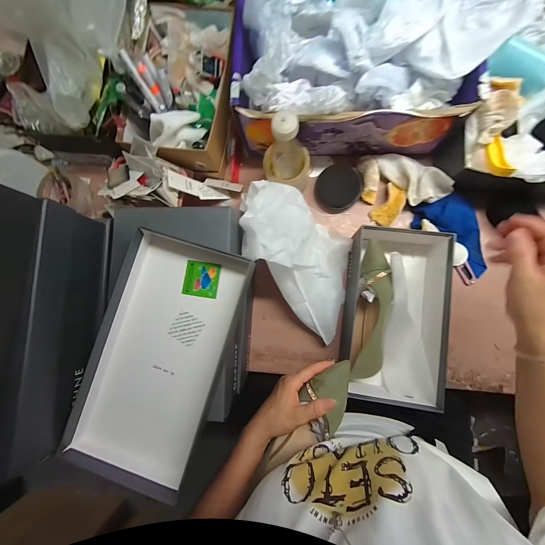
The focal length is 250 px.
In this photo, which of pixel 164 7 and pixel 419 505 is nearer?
pixel 419 505

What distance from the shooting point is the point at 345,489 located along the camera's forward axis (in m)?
0.251

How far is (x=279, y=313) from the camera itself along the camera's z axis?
0.536 meters

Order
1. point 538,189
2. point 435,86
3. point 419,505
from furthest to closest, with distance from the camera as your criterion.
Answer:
point 538,189
point 435,86
point 419,505

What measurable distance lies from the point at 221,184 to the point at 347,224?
0.286m

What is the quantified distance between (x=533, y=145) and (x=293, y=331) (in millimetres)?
542

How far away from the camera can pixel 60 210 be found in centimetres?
30.9

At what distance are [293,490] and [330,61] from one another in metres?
0.604

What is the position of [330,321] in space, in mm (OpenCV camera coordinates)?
(111, 93, 477)

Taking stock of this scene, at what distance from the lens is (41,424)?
284mm

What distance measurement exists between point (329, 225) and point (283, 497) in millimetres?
450

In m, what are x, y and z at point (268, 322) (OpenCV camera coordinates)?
(-0.010, 0.105, 0.527)

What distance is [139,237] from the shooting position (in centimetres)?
33.8

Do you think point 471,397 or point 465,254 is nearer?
point 465,254

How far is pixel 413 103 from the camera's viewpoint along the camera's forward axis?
16.57 inches

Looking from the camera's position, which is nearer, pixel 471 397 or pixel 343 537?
pixel 343 537

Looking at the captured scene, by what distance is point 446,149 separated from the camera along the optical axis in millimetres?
477

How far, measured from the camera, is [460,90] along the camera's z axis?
1.347 feet

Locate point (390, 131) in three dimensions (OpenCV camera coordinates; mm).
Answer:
(214, -255, 450)

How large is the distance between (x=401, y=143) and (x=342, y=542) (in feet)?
1.916

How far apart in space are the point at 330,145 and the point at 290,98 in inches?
4.79

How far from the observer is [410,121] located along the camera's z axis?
423mm

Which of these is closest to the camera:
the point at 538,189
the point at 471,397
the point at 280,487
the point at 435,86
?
the point at 280,487
